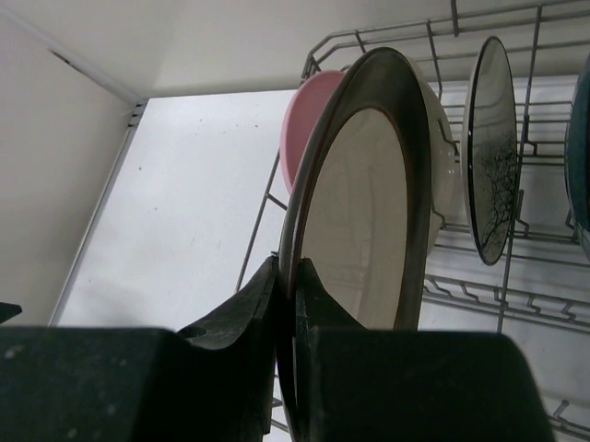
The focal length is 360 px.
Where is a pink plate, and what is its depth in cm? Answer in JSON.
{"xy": [302, 119], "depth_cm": 38.8}
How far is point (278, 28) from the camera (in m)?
0.53
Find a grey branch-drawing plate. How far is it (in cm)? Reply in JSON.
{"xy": [489, 157], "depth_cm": 38.9}
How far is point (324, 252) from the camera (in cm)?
18.4
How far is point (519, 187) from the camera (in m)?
0.45
